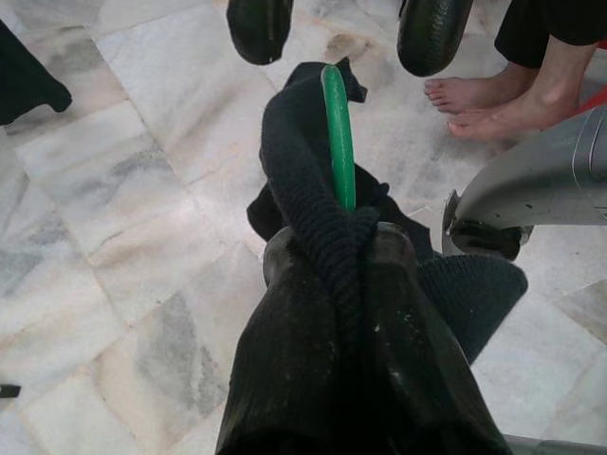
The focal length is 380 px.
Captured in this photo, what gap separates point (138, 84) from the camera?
0.93m

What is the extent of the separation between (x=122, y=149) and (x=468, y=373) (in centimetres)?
96.0

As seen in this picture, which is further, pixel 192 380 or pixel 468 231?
pixel 192 380

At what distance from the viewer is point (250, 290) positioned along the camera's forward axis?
78.0cm

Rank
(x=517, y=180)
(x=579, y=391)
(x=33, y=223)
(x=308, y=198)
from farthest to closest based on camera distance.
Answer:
(x=33, y=223), (x=579, y=391), (x=517, y=180), (x=308, y=198)

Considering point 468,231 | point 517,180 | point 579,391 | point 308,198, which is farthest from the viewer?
point 579,391

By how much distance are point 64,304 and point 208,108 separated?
1.750ft

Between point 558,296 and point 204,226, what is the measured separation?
2.432 feet

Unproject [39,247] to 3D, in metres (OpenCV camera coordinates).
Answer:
(-0.583, 0.040, 0.834)

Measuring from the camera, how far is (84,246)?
0.83 meters

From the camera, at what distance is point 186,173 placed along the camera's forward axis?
2.811ft

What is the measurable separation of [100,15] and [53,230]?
581 mm

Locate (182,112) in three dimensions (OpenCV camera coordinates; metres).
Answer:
(-0.287, -0.278, 0.899)

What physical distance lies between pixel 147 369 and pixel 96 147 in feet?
1.71

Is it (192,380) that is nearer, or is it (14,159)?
(192,380)

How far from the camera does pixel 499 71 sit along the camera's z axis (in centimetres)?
90.8

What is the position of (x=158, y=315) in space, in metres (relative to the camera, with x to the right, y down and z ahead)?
(-0.297, 0.175, 0.778)

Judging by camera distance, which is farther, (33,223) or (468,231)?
(33,223)

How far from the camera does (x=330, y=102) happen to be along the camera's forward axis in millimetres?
102

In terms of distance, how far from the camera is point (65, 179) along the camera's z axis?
0.87 meters

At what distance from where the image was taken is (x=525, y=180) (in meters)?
0.33

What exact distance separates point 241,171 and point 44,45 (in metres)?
0.65

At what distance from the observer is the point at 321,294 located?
67mm
